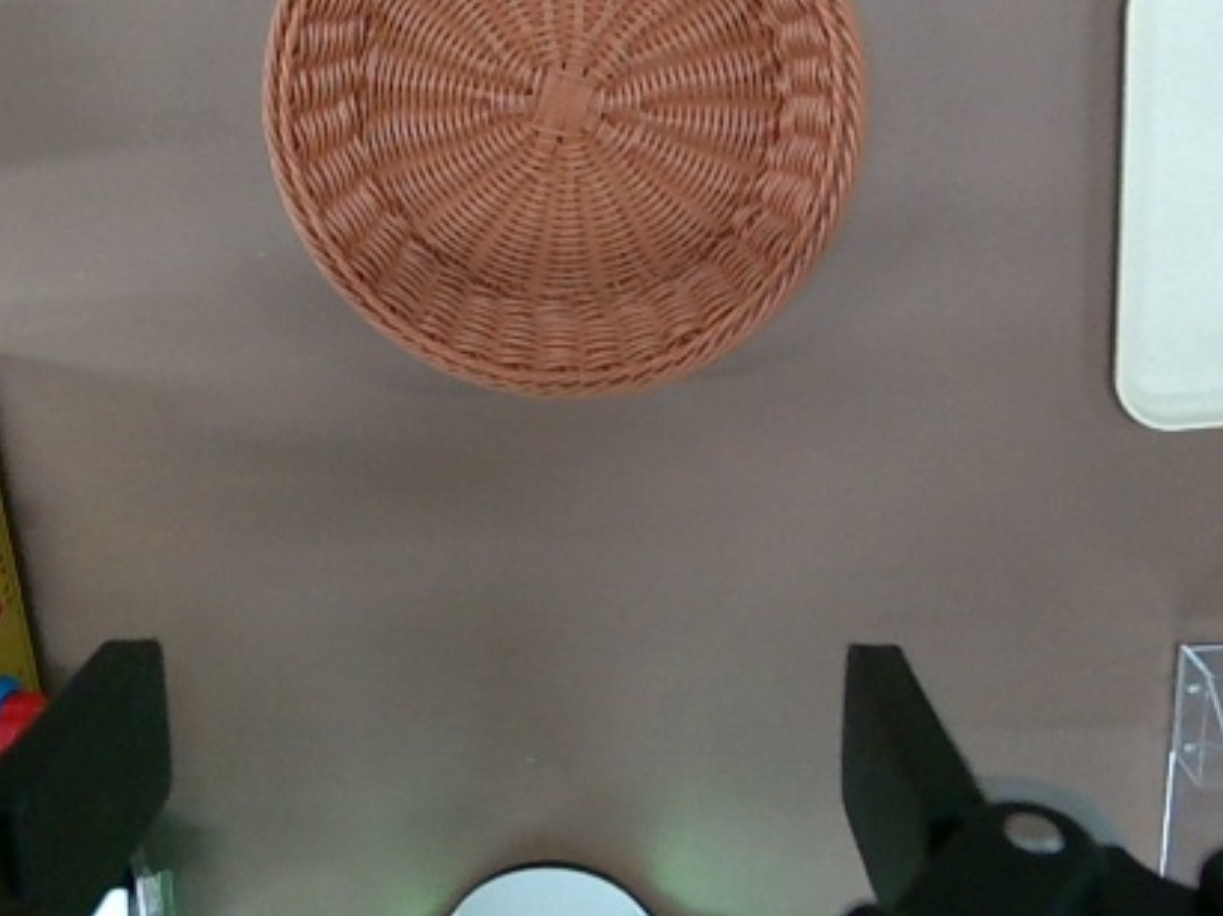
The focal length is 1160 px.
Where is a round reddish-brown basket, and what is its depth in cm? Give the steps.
Position in the image: (563, 96)
Edges: (266, 93), (861, 93)
Span in the image = 861 - 266 = 595 px
Real span ≈ 28.8 cm
Distance = focal length · real span / span in the image = 1160 · 28.8 / 595 = 56.1 cm
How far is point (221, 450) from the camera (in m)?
0.675
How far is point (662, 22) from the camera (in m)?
0.590
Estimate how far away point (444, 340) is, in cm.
60.2
